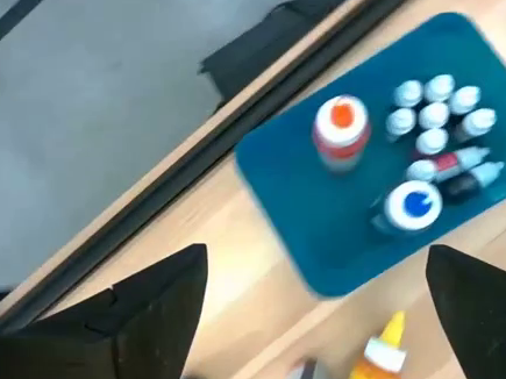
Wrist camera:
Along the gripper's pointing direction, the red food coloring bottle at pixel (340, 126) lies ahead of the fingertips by 127 mm.
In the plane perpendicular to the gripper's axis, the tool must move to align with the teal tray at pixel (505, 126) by 151 mm right and 13 mm up.
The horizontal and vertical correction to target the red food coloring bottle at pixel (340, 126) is 28 mm right and 19 mm up.
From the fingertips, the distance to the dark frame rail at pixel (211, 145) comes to 226 mm.
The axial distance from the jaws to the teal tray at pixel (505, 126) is 168 mm.
